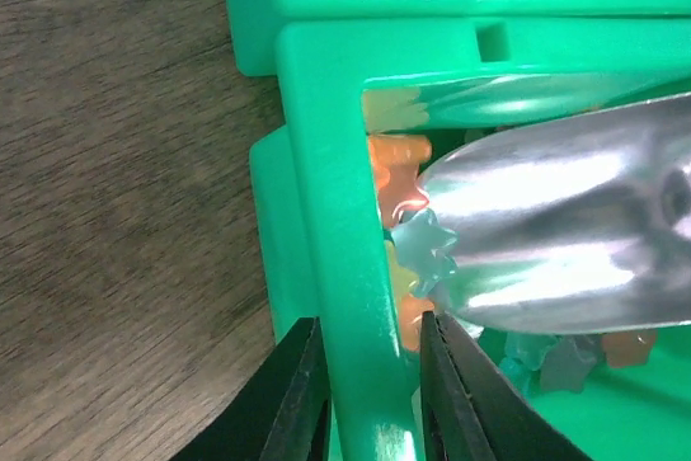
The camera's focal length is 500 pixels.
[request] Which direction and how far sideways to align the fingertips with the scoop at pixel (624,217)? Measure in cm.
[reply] 6.8 to the right
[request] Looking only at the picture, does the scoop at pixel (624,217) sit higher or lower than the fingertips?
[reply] higher
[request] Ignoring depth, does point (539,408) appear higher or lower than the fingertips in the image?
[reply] lower
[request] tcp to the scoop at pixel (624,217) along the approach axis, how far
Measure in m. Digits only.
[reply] 0.045
